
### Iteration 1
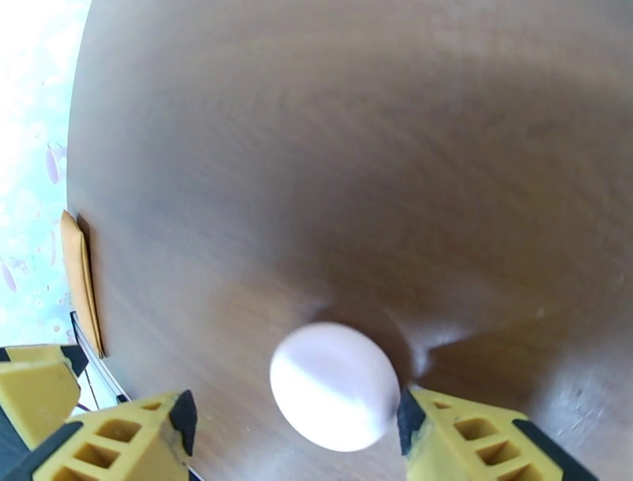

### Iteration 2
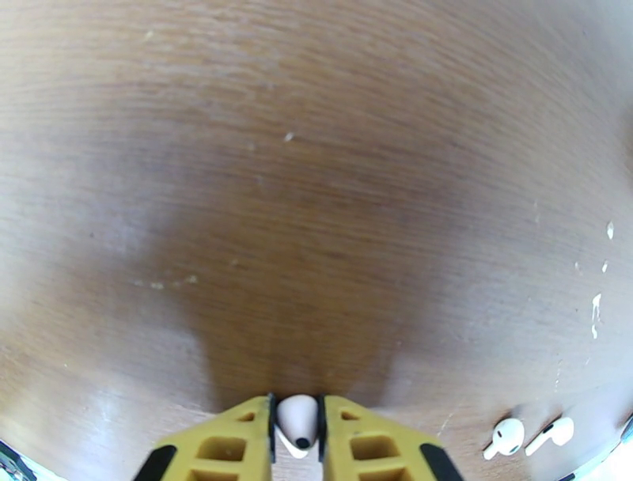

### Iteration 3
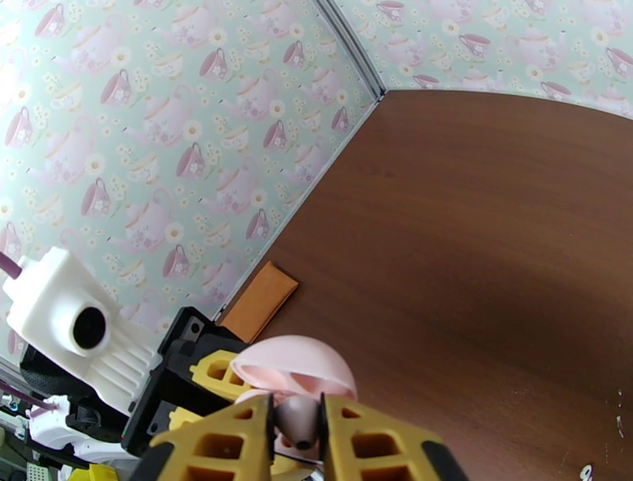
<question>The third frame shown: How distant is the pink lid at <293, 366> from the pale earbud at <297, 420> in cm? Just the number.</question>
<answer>1.8</answer>
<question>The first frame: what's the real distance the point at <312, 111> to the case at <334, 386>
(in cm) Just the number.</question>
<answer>9.1</answer>
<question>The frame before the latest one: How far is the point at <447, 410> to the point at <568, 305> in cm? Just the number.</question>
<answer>5.7</answer>
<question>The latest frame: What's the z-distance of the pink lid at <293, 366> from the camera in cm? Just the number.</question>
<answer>9.4</answer>
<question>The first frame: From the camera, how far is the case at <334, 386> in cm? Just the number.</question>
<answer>9.7</answer>
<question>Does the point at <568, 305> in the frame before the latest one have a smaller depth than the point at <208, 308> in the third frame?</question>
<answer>yes</answer>
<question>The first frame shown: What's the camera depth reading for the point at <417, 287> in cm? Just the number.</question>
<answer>9.6</answer>
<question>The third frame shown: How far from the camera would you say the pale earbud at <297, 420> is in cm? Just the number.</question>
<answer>8.0</answer>
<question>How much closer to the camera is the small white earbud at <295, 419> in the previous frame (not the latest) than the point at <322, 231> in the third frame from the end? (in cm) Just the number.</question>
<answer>3.4</answer>
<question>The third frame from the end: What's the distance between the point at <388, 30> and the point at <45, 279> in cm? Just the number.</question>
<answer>56.2</answer>
